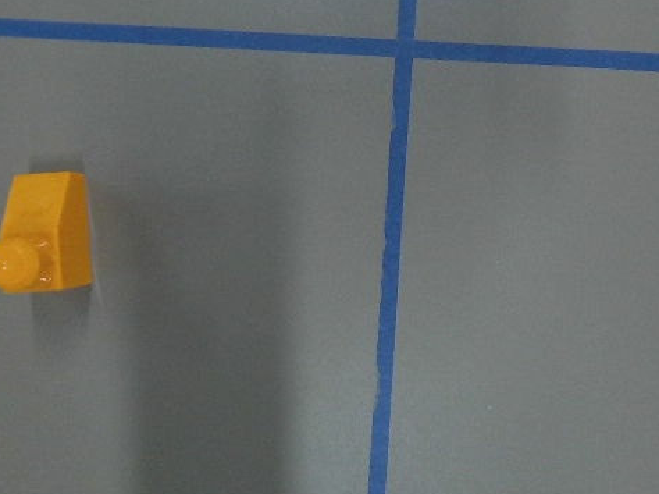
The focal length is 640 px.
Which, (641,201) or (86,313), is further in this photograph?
(86,313)

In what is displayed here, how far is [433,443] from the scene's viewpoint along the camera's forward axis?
1.209 ft

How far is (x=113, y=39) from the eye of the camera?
0.37 meters

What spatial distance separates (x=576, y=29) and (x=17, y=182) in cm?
31.7

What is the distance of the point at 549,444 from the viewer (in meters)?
0.36

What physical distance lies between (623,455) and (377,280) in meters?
0.17

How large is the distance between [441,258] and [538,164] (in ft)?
0.25

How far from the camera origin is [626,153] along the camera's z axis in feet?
1.16

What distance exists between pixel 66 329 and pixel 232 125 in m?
0.15

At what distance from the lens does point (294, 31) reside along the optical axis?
36.1cm

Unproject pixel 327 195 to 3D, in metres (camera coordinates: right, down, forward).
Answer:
(-0.001, -0.029, 0.365)

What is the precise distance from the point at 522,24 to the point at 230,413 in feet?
0.91

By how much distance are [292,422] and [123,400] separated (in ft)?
0.32

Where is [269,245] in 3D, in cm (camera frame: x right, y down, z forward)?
(-3.4, -0.1, 36.8)

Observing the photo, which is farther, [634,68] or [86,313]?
[86,313]

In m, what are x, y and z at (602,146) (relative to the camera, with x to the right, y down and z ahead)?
(0.154, -0.056, 0.354)

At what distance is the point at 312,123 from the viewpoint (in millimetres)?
363

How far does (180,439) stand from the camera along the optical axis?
377mm

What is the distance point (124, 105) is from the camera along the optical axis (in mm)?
369

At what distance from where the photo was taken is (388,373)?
0.37m

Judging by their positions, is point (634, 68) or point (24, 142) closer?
point (634, 68)
